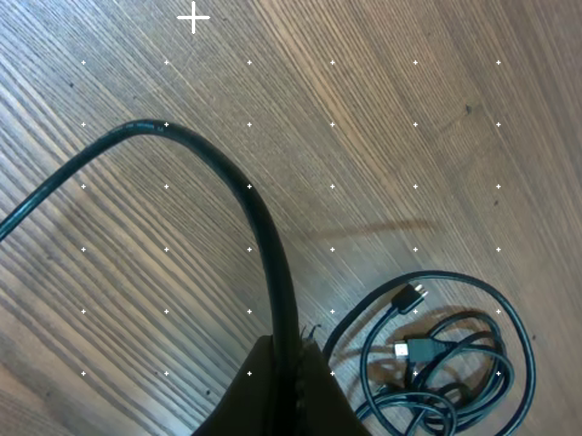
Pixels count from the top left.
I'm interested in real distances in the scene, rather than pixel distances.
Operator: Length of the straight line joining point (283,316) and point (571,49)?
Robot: 32.8 cm
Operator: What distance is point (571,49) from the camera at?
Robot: 29.2 cm
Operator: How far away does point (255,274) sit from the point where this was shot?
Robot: 27.3 cm
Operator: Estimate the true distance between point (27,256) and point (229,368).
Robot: 15.4 cm
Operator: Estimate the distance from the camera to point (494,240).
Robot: 32.5 cm
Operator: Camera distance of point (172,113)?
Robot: 22.8 cm
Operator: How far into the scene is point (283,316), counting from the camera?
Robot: 8.8 cm
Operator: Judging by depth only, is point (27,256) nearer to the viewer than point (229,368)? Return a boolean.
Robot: true
